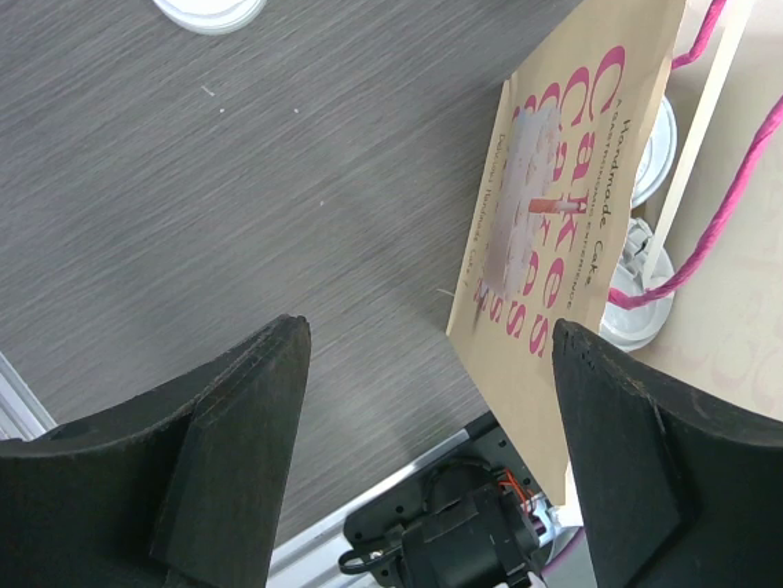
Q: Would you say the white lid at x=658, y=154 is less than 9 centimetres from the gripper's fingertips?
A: Nope.
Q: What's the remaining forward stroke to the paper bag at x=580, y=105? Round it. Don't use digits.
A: Twelve centimetres.
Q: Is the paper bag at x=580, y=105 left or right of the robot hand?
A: Right.
